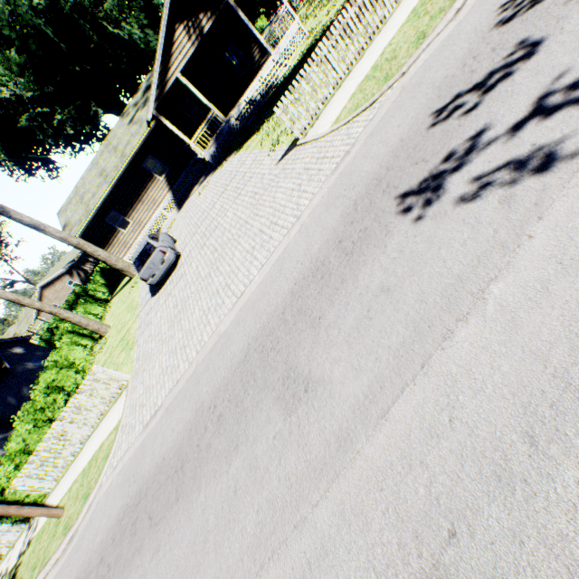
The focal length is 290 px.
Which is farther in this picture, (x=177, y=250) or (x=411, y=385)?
(x=177, y=250)

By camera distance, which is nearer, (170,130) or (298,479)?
(298,479)

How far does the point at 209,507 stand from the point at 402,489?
321cm

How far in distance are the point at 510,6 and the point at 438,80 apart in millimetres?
1495

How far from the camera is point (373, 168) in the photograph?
5.75m

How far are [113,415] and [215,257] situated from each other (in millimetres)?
6219

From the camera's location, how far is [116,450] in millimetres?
8164

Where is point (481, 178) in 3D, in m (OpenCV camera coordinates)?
(2.53, -1.46, 3.81)

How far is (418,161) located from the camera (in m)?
4.88

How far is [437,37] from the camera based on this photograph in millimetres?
6465

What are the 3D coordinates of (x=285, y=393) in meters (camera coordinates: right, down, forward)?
(-0.06, 1.62, 4.48)

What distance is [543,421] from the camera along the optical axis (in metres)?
2.30

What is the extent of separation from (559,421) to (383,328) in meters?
1.84

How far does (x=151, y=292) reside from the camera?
49.0 ft

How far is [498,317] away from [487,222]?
1253mm

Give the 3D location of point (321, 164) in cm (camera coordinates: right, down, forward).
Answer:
(83, -325, 752)

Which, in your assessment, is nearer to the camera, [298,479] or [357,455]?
[357,455]

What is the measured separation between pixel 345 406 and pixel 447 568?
1628 millimetres

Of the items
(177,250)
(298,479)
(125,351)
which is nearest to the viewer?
(298,479)

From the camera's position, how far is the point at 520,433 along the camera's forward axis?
7.72 feet

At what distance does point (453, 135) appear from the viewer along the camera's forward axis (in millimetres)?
4578

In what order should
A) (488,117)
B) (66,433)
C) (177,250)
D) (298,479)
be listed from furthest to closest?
(177,250) > (66,433) > (488,117) > (298,479)

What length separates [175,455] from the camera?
230 inches
